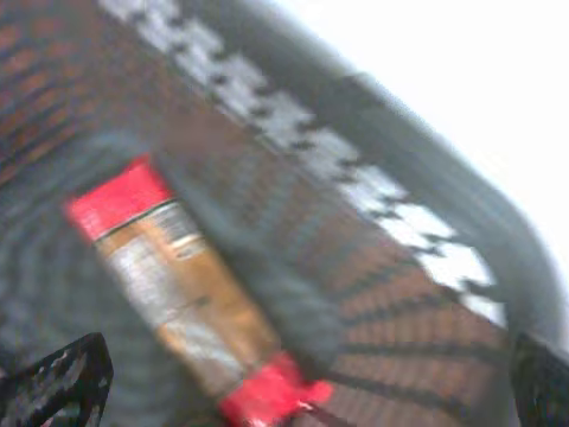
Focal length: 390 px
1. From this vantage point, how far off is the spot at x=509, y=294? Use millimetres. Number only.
194
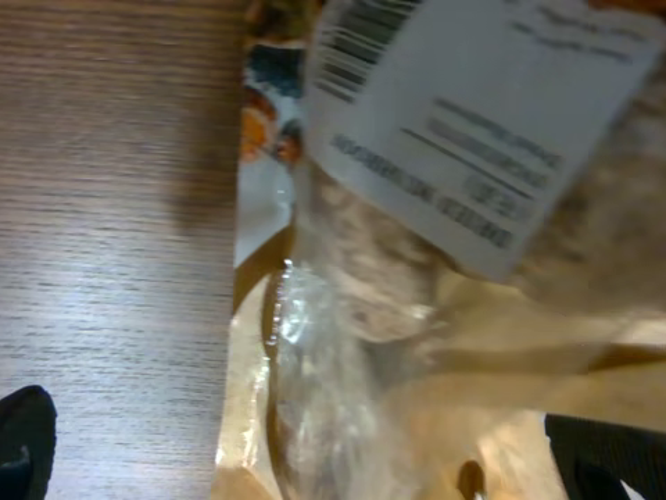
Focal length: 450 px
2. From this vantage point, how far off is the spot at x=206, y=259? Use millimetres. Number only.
125
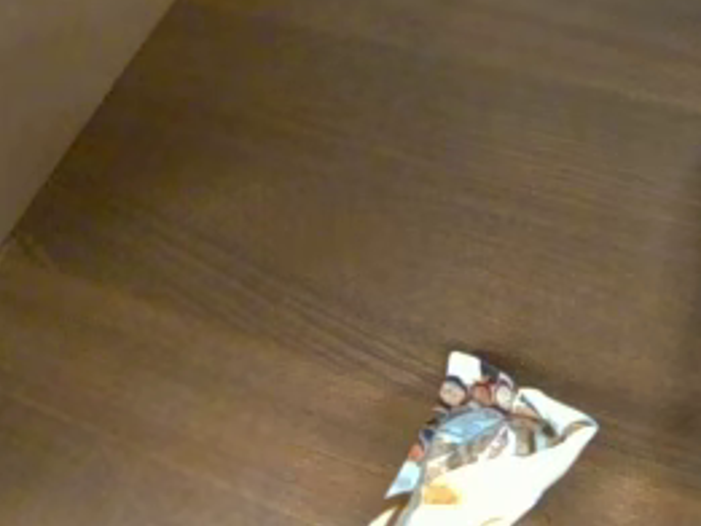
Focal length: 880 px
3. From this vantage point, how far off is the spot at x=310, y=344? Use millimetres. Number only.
594
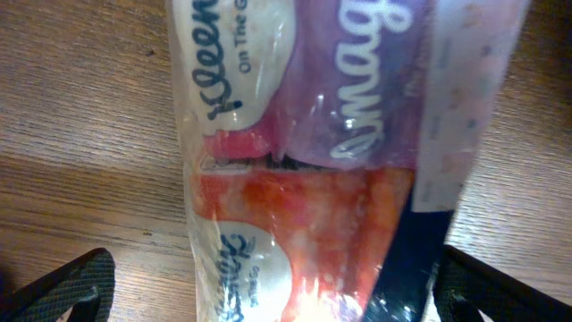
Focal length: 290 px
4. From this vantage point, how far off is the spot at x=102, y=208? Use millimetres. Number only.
132
